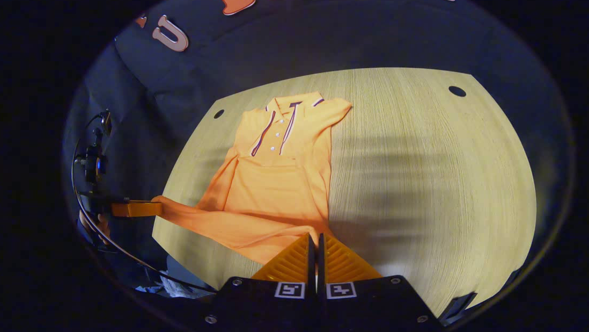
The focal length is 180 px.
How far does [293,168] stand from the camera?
12.59 inches

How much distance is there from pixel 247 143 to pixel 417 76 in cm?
54.3

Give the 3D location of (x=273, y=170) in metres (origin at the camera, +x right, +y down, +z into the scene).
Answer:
(-0.041, 0.010, 0.338)

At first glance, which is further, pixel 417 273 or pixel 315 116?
pixel 315 116

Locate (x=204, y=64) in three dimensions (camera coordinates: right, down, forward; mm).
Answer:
(-395, -471, 531)

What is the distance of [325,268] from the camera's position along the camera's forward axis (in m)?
0.089

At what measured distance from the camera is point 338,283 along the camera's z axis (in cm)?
6.7

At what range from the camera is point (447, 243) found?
0.146m

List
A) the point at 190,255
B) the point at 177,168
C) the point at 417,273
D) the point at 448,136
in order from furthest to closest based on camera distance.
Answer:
the point at 177,168
the point at 190,255
the point at 448,136
the point at 417,273

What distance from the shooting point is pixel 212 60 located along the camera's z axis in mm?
505

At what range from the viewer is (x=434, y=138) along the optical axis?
24.1 centimetres

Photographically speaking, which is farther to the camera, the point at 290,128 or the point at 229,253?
the point at 290,128

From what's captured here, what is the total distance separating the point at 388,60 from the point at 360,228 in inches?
21.67

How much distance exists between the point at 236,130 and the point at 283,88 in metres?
0.236

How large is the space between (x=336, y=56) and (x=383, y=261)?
1.977 ft

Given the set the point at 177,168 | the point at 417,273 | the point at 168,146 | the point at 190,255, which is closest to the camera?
the point at 417,273

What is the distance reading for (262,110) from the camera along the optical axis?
485 millimetres

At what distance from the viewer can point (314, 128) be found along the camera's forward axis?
0.350 m

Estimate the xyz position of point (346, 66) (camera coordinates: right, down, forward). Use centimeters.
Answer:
(16.2, -37.8, 47.0)

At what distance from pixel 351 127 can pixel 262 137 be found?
0.683 ft

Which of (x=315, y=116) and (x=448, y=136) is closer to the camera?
(x=448, y=136)

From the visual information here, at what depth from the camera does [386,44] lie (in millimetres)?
329

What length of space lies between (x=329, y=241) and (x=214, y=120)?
66.2cm
